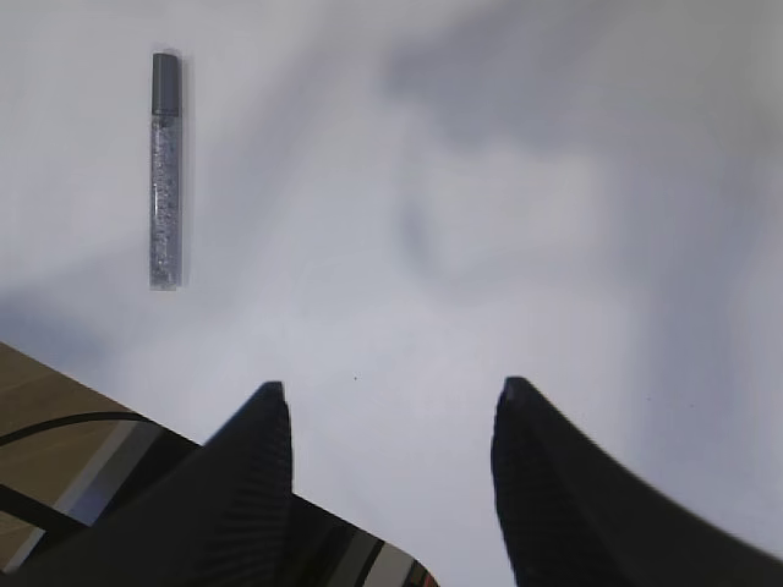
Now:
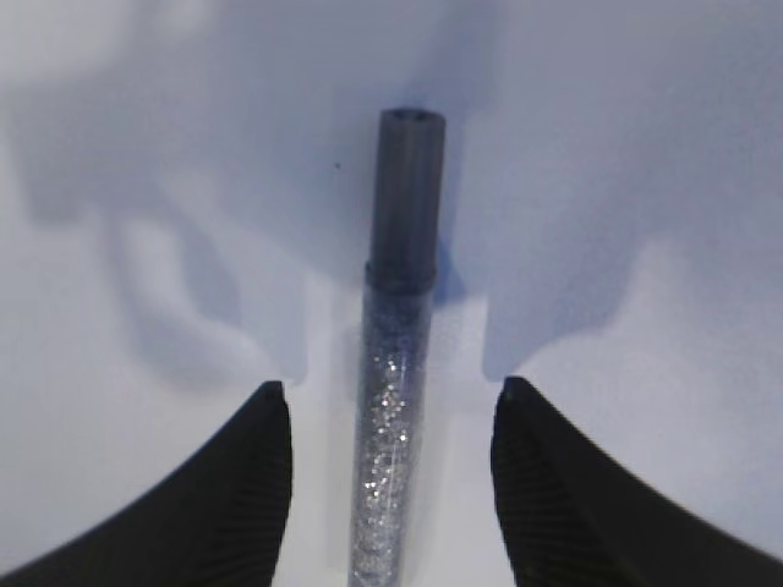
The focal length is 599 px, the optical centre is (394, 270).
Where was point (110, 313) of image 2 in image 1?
[70, 150]
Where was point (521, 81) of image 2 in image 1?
[202, 53]
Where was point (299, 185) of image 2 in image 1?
[135, 93]
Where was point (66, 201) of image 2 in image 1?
[61, 104]
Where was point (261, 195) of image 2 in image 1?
[123, 98]
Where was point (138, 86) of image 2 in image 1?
[87, 62]
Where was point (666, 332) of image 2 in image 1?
[266, 148]
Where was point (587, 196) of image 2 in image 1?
[229, 93]
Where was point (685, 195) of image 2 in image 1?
[260, 91]
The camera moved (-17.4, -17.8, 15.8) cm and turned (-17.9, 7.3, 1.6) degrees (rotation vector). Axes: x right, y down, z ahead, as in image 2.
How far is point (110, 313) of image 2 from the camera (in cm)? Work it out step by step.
In image 1: (70, 150)
Lens distortion: small
Without the rotation = (70, 150) rotated by (17.9, -7.3, -1.6) degrees = (-95, -75)
Disparity in y = -75 - 313 = -388 px
Pixels from centre = -75 - 270 = -345 px
Depth = (focal length · move down - pixels from centre · move ahead) / disparity = (599 · (-17.8) - (-345) · 15.8) / (-388) = (-10662.2 - (-5451)) / (-388) = -5211.2 / (-388) = 13.4 cm
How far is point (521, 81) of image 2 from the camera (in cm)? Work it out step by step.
In image 1: (202, 53)
Lens distortion: small
Without the rotation = (202, 53) rotated by (17.9, -7.3, -1.6) degrees = (54, -209)
Disparity in x = 54 - 521 = -467 px
Pixels from centre = 54 - 394 = -340 px
Depth = (focal length · move right - pixels from centre · move ahead) / disparity = (599 · (-17.4) - (-340) · 15.8) / (-467) = (-10422.6 - (-5372)) / (-467) = -5050.6 / (-467) = 10.8 cm
